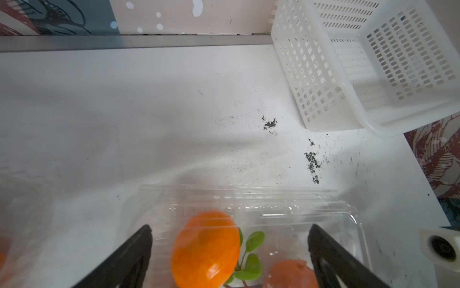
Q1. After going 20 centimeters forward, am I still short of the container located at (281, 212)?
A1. no

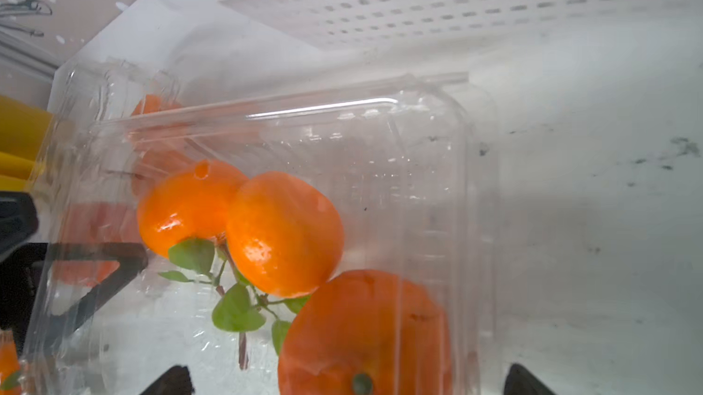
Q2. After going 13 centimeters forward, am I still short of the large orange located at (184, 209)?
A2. no

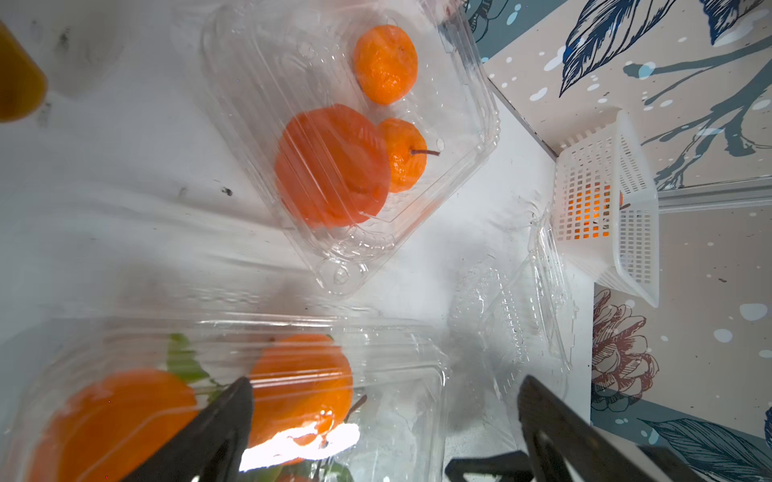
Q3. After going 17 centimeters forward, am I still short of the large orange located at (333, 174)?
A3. no

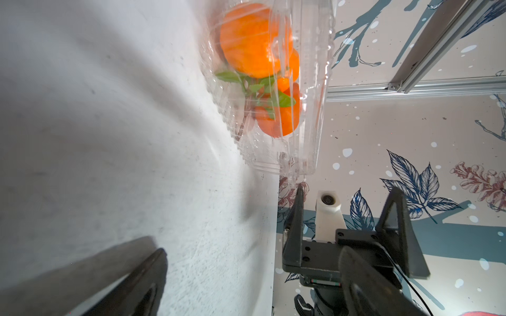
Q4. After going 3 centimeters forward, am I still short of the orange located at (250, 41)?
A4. yes

